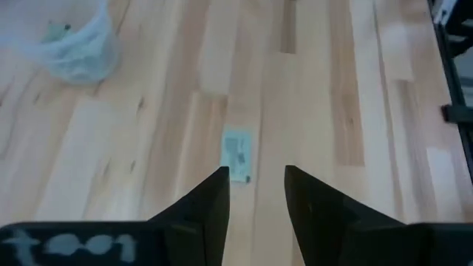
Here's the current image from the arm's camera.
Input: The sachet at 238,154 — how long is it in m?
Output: around 0.060 metres
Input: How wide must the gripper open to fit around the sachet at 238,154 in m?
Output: 0.034 metres or so.
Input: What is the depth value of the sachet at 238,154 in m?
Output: Around 0.278 metres.
